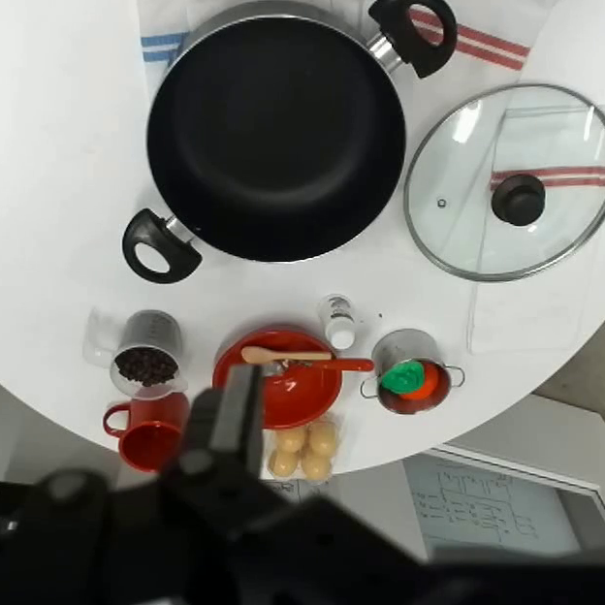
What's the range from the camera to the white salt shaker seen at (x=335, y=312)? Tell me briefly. About 88.5 cm.
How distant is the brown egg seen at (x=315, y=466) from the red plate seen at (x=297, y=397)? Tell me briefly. Best guess: 12.1 cm.
